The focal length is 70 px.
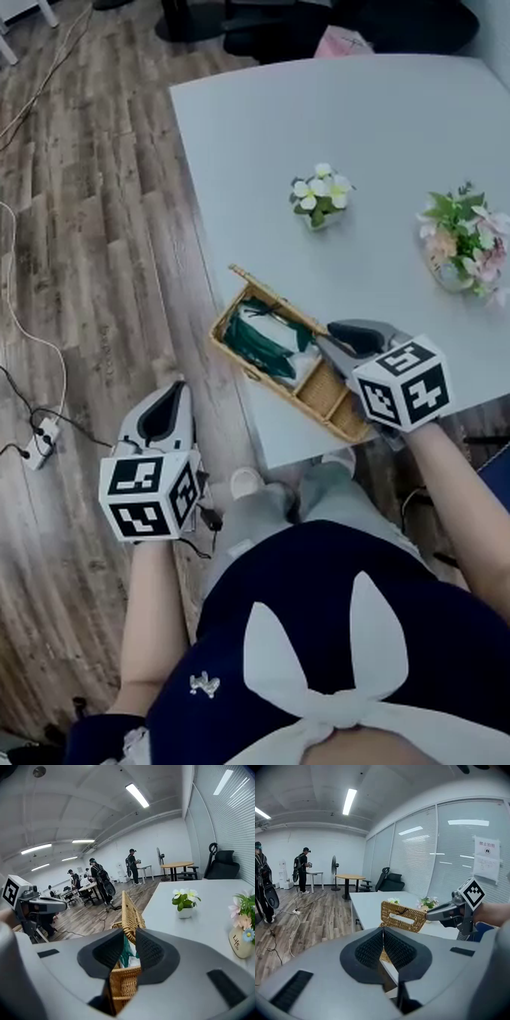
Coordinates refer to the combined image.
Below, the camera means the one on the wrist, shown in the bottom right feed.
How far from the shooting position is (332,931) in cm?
108.1

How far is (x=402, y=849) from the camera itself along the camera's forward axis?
1.442 m

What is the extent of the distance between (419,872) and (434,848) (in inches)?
17.18

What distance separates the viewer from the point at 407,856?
133.4 centimetres

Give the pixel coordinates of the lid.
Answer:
(404, 916)

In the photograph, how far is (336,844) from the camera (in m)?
2.815

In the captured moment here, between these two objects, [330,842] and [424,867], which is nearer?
[424,867]

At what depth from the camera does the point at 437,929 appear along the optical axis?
17.73 inches

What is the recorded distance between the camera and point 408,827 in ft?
4.043

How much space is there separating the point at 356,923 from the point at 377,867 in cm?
177.0

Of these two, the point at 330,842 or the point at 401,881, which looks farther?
the point at 330,842

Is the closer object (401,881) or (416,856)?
(416,856)

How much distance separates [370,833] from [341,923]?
369.3 centimetres

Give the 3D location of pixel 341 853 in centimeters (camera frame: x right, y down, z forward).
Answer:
(-191.2, -183.8, 305.2)

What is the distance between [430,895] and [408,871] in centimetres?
57.6

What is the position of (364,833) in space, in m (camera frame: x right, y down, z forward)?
(-0.864, -2.866, 3.074)

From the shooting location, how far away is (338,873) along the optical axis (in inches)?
127.91

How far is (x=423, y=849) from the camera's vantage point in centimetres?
105.3
